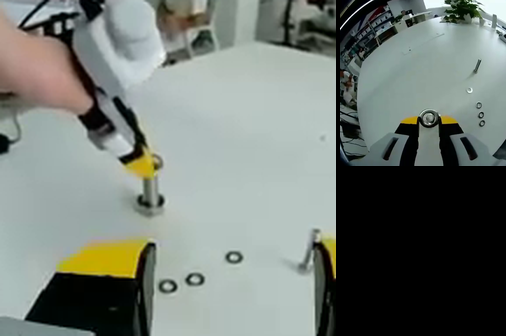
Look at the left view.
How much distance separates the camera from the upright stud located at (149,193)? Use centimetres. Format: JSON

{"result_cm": 44.9}

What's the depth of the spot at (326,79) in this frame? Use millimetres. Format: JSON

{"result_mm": 898}

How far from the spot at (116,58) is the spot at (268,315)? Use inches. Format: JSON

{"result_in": 10.6}

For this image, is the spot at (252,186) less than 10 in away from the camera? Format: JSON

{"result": false}

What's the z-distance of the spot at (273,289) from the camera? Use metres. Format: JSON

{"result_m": 0.357}

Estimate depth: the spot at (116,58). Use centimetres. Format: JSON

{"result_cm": 27.9}

